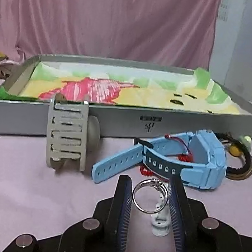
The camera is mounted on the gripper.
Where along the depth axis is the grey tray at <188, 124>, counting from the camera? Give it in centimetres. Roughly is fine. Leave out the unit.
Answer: 24
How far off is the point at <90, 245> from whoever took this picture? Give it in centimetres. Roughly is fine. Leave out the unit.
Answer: 7
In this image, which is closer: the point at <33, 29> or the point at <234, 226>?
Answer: point at <234, 226>
